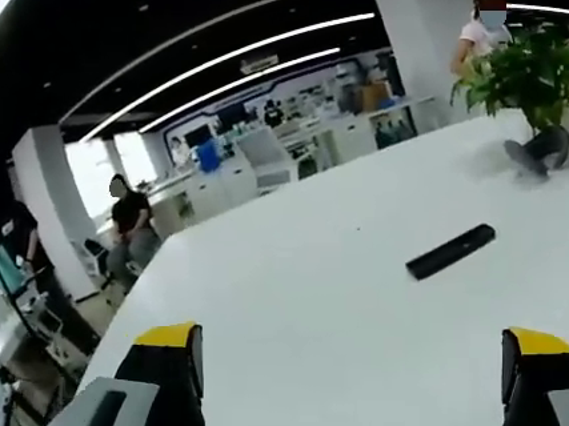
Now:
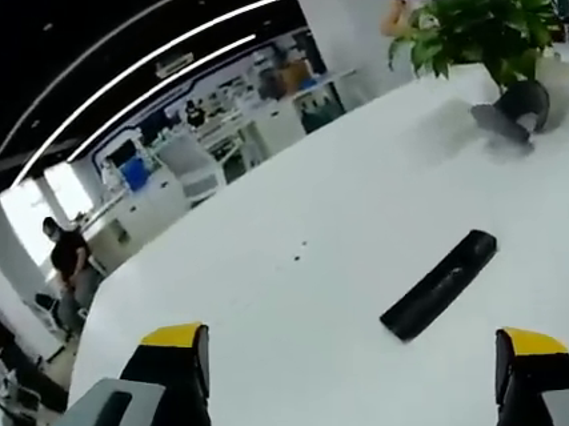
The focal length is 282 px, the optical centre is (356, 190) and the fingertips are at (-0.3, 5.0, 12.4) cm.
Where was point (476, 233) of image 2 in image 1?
[484, 226]
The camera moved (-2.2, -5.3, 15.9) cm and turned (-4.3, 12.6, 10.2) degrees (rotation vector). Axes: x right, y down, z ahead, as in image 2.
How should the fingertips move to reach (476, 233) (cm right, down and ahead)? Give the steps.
Match in image 1: (484, 226)
Lens distortion: too large to triangulate
Depth by eye ≈ 29.5 cm
Right of the camera ≈ 13.5 cm
Down from the camera ≈ 4.9 cm
Offset = (right, down, depth) − fingertips = (13.5, 4.9, 29.5) − (-0.3, 5.0, 12.4) = (13.8, -0.1, 17.1) cm
Between the fingers? no
